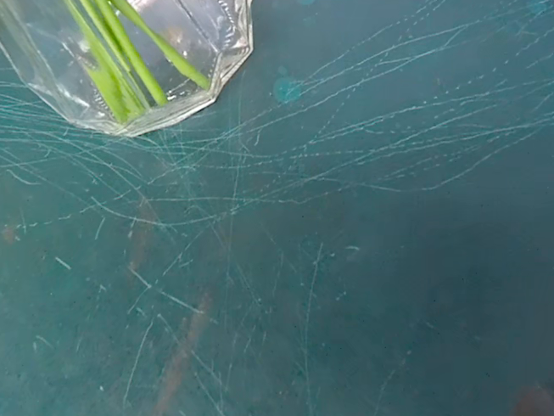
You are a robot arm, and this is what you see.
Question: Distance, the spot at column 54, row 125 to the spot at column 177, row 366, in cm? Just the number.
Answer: 13.0

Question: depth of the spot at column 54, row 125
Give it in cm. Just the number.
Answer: 27.8

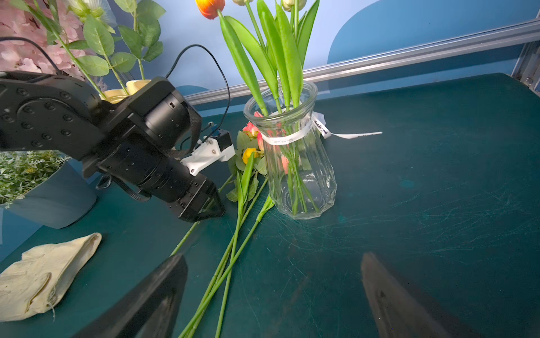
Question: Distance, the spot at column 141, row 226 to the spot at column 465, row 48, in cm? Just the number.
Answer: 78.6

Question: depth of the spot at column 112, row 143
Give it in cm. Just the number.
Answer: 21.3

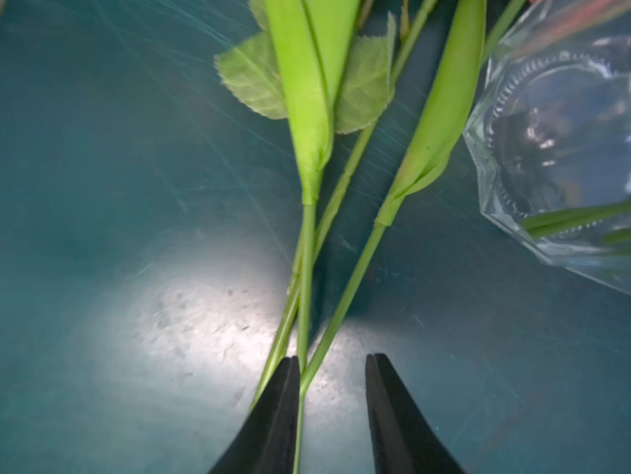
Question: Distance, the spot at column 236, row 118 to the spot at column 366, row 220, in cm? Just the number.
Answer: 7.5

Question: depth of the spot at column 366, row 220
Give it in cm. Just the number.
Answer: 12.6

